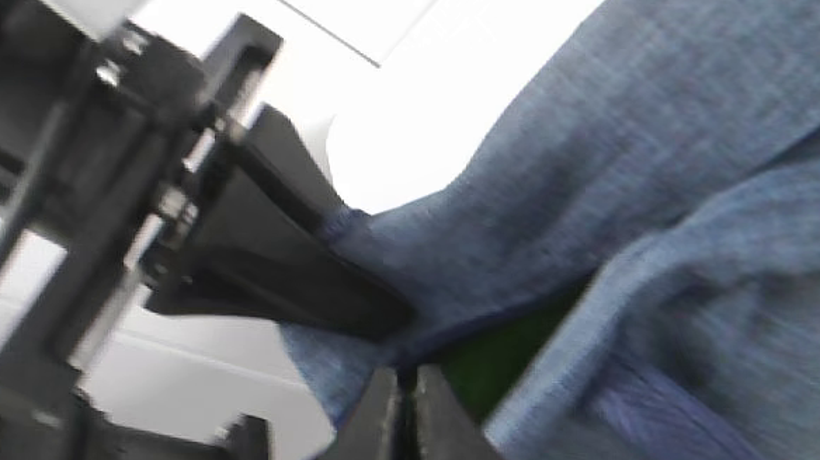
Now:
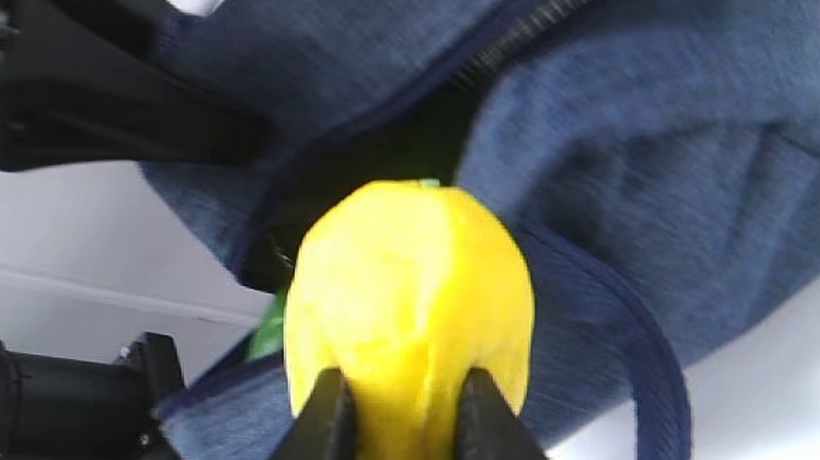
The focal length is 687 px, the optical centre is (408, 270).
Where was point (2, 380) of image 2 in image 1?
[99, 452]
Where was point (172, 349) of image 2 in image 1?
[265, 436]
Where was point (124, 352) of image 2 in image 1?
[221, 433]
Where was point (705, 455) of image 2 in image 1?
out of view
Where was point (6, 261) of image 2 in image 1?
[135, 325]
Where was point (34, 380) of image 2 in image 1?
[130, 455]
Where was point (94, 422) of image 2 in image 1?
out of view
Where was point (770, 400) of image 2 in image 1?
out of view
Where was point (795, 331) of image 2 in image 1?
out of view
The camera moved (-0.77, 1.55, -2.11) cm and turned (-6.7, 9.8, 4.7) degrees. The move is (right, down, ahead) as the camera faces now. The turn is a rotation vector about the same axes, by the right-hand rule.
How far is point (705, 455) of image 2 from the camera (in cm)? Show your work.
Match in image 1: out of view, so can't triangulate
Estimated depth: about 28.6 cm
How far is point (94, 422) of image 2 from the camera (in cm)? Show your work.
Match in image 1: out of view, so can't triangulate
Estimated depth: about 47.6 cm
